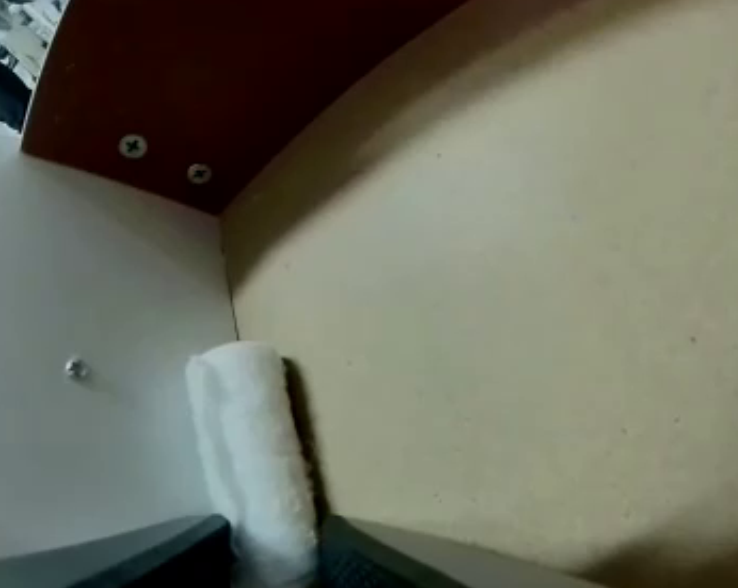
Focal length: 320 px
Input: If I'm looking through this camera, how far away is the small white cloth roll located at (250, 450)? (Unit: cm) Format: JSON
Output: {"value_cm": 8.7}
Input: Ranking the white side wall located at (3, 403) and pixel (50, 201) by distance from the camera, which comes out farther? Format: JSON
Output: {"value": "pixel (50, 201)"}
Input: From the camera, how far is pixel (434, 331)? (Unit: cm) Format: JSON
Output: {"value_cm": 9.1}
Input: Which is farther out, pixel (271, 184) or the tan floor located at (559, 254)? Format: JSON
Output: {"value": "pixel (271, 184)"}
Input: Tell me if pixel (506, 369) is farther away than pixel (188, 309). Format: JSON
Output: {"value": false}
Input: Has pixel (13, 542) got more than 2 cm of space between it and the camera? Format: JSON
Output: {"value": true}
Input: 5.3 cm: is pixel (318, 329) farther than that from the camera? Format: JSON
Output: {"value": true}
